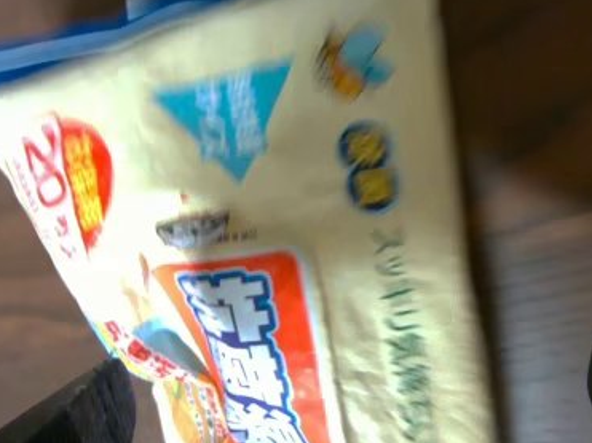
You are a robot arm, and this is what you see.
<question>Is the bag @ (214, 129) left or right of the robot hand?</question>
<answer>left</answer>
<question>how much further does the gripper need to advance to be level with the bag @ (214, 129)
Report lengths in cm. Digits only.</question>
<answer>4</answer>
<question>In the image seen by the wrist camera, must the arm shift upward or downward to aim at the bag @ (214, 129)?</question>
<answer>up</answer>
